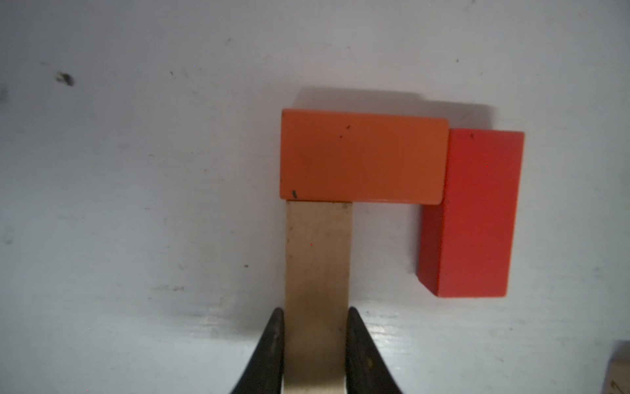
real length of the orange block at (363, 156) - 5.9 centimeters
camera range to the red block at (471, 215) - 8.2 centimeters
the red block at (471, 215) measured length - 5.9 centimeters
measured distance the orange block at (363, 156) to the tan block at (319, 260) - 3.9 centimeters
